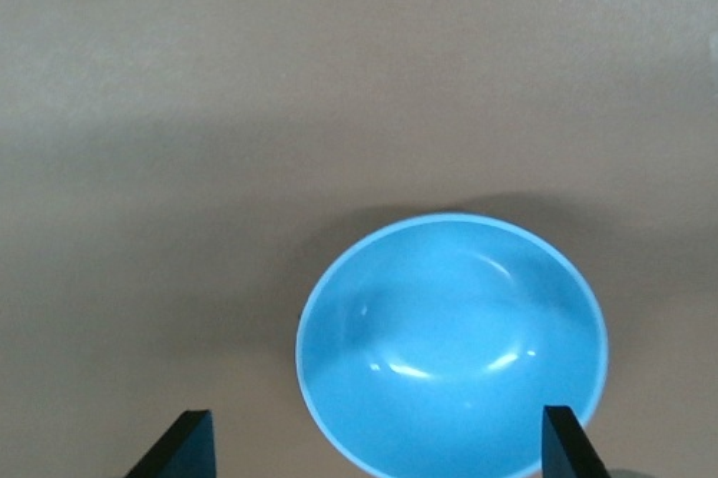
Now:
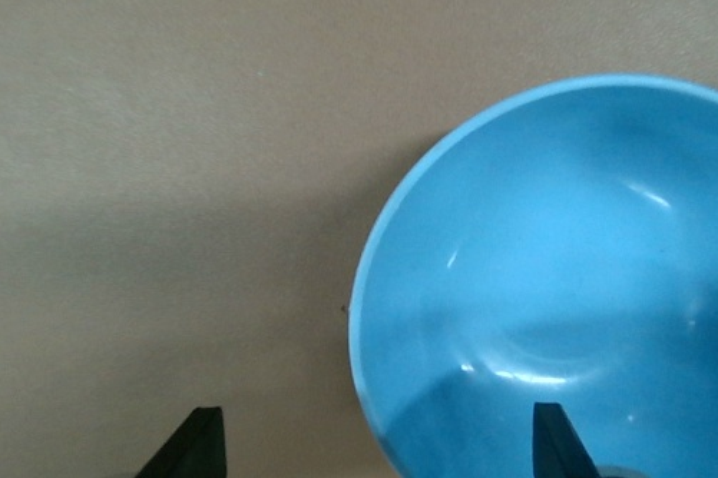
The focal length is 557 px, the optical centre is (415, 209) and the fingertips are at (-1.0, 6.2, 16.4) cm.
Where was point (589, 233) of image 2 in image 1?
[459, 288]
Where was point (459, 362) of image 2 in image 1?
[369, 363]
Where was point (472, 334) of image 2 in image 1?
[380, 345]
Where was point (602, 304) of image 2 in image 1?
[466, 332]
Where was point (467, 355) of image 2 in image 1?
[375, 358]
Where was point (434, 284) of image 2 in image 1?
[355, 314]
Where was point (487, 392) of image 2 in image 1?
[386, 381]
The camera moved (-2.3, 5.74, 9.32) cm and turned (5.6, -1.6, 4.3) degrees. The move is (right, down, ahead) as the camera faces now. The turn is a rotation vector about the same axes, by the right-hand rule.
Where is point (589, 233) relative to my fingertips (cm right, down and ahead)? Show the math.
In image 1: (459, 288)
Lens distortion: small
Without the rotation = (459, 288) rotated by (-5.6, 1.6, -4.3) degrees = (484, 341)
Disparity in y = 341 - 233 = 108 px
Pixels from centre = 341 - 209 = 132 px
Depth = (focal length * move down - pixels from centre * move ahead) / disparity = (557 * 5.74 - 132 * 9.32) / 108 = (3197.18 - 1230.24) / 108 = 1966.94 / 108 = 18.2 cm
Right of the camera = (x - centre x) * depth / focal length = (589 - 415) * 18.2 / 557 = 5.7 cm
Down from the camera = (y - centre y) * depth / focal length = (233 - 209) * 18.2 / 557 = 0.8 cm
From the fingertips = (right, down, depth) - fingertips = (5.7, 0.8, 18.2) - (-1.0, 6.2, 16.4) = (6.7, -5.4, 1.8) cm
Between the fingers? no
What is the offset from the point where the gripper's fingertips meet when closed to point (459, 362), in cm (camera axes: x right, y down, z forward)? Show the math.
In image 1: (369, 363)
Lens distortion: small
Without the rotation = (369, 363) rotated by (-5.6, 1.6, -4.3) degrees = (397, 426)
Disparity in y = 426 - 362 = 64 px
Pixels from centre = 426 - 209 = 217 px
Depth = (focal length * move down - pixels from centre * move ahead) / disparity = (557 * 5.74 - 217 * 9.32) / 64 = (3197.18 - 2022.44) / 64 = 1174.74 / 64 = 18.4 cm
Right of the camera = (x - centre x) * depth / focal length = (459 - 415) * 18.4 / 557 = 1.5 cm
Down from the camera = (y - centre y) * depth / focal length = (362 - 209) * 18.4 / 557 = 5.1 cm
From the fingertips = (right, down, depth) - fingertips = (1.5, 5.1, 18.4) - (-1.0, 6.2, 16.4) = (2.5, -1.1, 2.0) cm
Between the fingers? no
